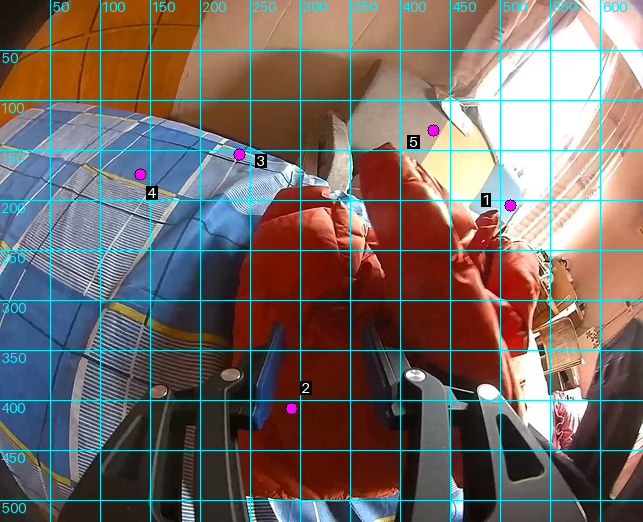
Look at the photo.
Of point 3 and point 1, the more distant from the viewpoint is point 1.
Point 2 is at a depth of 13 centimeters.
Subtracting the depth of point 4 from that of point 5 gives 61 centimeters.
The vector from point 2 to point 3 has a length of 35 centimeters.
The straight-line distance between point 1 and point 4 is 159 centimeters.
